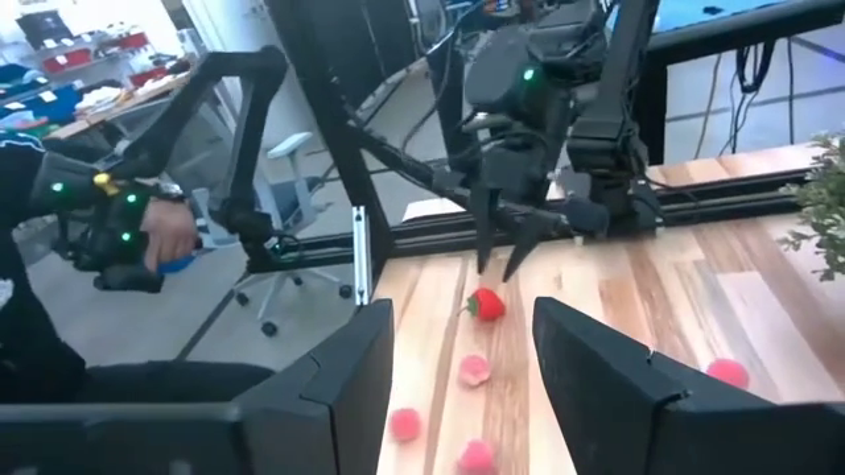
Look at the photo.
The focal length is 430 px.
In the tool frame, the up-or-down offset from the tool line to the small round pink toy fruit @ (405, 422) is 27.2 centimetres down.
With respect to the gripper tips, the lateral displacement of the small round pink toy fruit @ (405, 422) is 2.9 centimetres to the left.
The plant is located 41.9 centimetres from the end effector's fingertips.
Looking down the gripper's axis, the fingertips are behind the small round pink toy fruit @ (405, 422) by 24.7 centimetres.
